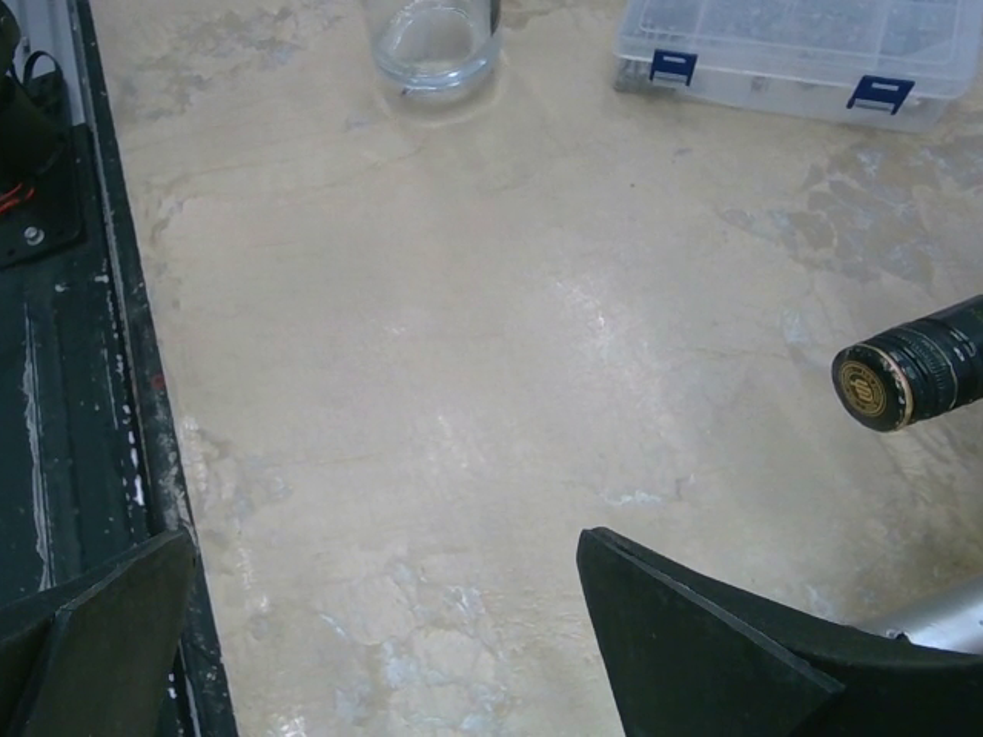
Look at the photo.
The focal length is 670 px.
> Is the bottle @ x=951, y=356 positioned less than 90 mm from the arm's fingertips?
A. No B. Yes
A. No
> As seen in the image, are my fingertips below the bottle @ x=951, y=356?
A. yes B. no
A. yes
